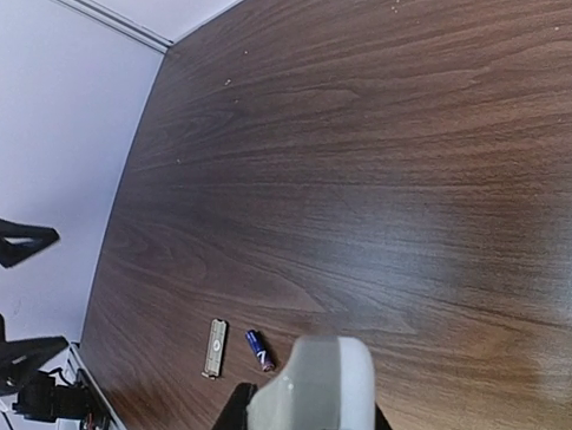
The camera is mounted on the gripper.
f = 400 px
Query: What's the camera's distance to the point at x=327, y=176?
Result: 34.5 cm
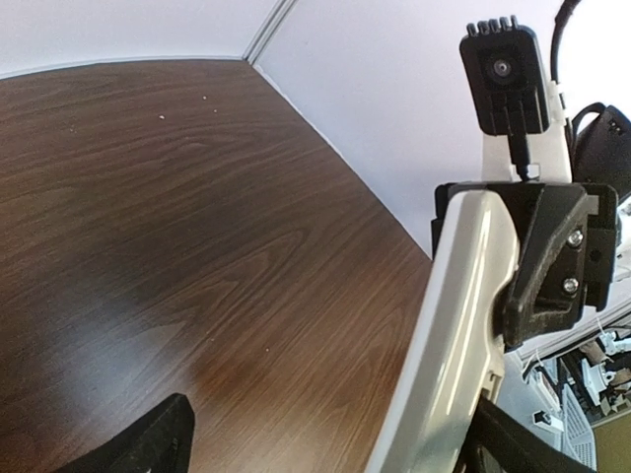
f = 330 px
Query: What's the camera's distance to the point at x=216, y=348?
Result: 30.0 cm
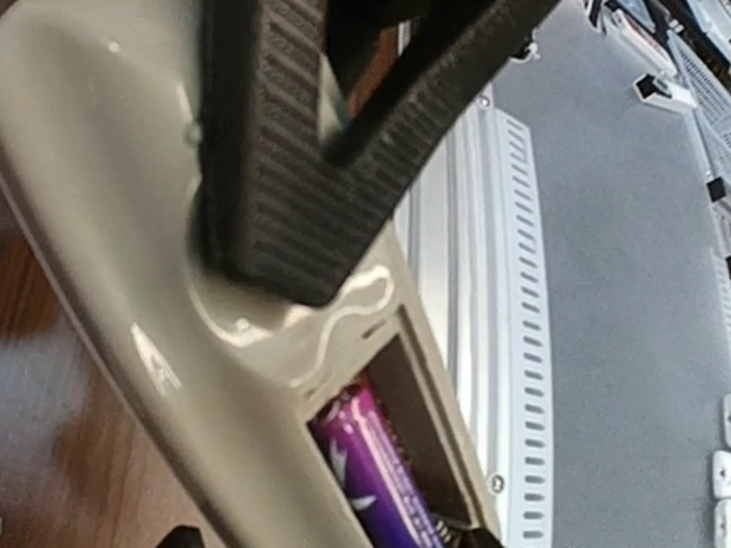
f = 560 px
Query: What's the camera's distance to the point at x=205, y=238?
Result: 5.8 cm
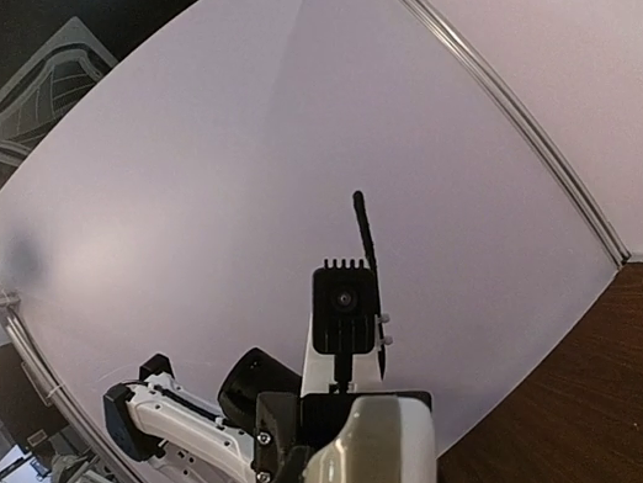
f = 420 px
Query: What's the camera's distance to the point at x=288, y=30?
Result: 71.6 cm
